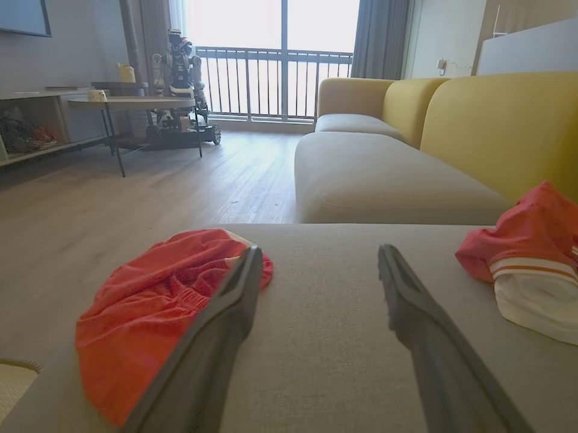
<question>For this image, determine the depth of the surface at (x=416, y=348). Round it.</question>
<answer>Approx. 3 inches</answer>
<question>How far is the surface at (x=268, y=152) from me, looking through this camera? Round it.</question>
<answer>Approx. 110 inches</answer>
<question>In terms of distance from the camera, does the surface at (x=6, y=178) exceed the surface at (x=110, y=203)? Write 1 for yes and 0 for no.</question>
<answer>1</answer>
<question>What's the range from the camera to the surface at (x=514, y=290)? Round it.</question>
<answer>Approx. 11 inches</answer>
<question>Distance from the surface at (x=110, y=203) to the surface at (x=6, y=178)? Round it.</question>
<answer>Approx. 39 inches</answer>
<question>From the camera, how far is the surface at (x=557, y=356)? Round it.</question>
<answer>Approx. 9 inches</answer>
